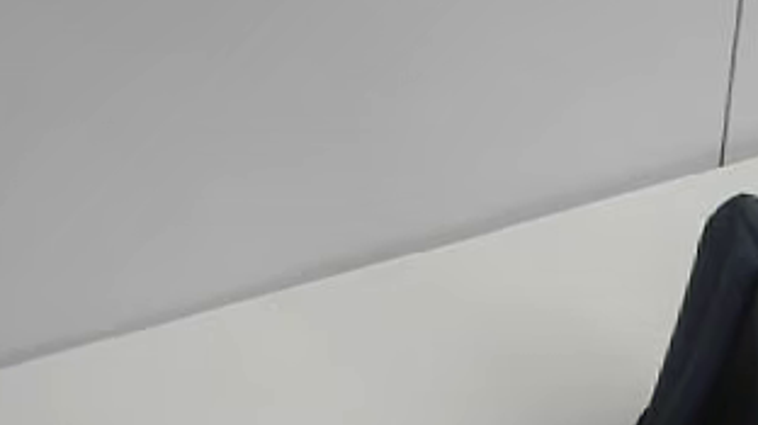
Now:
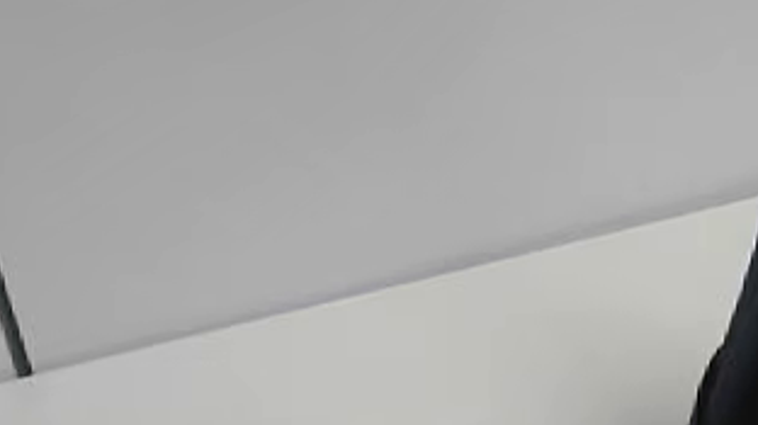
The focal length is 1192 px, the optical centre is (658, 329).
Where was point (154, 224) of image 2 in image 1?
[44, 228]
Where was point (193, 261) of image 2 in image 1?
[90, 264]
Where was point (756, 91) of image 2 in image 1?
[696, 62]
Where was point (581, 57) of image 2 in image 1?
[507, 34]
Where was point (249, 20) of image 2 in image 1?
[136, 9]
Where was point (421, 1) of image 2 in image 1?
out of view
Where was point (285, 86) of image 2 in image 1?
[181, 77]
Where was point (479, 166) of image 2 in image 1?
[401, 152]
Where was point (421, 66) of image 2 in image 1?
[332, 51]
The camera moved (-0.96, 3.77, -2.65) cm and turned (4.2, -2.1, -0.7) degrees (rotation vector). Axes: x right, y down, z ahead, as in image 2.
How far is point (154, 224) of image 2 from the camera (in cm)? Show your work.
Same point in image 1: (44, 228)
Lens distortion: small
With the camera's turn undone = (44, 228) rotated by (-4.2, 2.1, 0.7) degrees = (101, 310)
Parallax in y = 310 - 224 = 86 px
Pixels from centre = 310 - 329 = -19 px
Depth = (focal length * move down - pixels from centre * move ahead) / parallax = (1192 * 3.77 - (-19) * (-2.65)) / 86 = (4493.84 - 50.35) / 86 = 4443.49 / 86 = 51.7 cm
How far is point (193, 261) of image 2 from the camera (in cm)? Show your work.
Same point in image 1: (90, 264)
Lens distortion: small
With the camera's turn undone = (90, 264) rotated by (-4.2, 2.1, 0.7) degrees = (144, 345)
Parallax in y = 345 - 261 = 84 px
Pixels from centre = 345 - 329 = 16 px
Depth = (focal length * move down - pixels from centre * move ahead) / parallax = (1192 * 3.77 - 16 * (-2.65)) / 84 = (4493.84 - (-42.4)) / 84 = 4536.24 / 84 = 54.0 cm
